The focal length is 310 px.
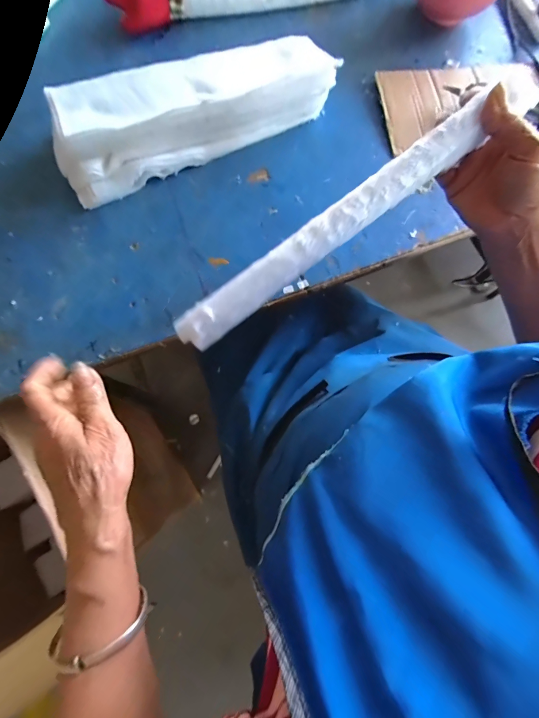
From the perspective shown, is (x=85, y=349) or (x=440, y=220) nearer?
(x=85, y=349)

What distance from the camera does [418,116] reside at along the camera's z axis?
1.413 ft

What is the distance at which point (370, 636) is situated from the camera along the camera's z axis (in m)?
0.12

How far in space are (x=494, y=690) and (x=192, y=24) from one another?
75.4cm

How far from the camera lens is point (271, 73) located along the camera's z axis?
0.39 meters

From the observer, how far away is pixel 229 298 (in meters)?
0.25

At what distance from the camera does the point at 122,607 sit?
0.21 m

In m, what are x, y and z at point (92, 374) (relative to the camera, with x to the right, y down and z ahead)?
(-0.135, 0.012, 0.238)

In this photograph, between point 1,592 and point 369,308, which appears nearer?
point 369,308

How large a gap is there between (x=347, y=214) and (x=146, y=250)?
0.820 feet

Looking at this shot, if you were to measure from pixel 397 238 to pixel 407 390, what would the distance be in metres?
0.26

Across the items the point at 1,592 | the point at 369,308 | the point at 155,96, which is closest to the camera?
the point at 155,96

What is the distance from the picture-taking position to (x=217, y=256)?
376mm

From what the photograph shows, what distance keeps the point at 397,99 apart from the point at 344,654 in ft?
1.94

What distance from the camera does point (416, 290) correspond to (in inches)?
44.54

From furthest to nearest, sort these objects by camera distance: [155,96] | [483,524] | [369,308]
[369,308] > [155,96] > [483,524]

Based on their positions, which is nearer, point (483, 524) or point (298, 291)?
point (483, 524)

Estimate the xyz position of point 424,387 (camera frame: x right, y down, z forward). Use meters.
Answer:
(0.095, 0.018, 0.191)

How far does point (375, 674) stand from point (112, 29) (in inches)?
29.55

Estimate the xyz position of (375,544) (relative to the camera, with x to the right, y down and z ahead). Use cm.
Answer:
(4.8, 8.4, 14.1)

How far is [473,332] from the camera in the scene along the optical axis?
113.7cm

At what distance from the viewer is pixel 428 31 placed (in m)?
0.49

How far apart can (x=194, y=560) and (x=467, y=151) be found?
3.566ft
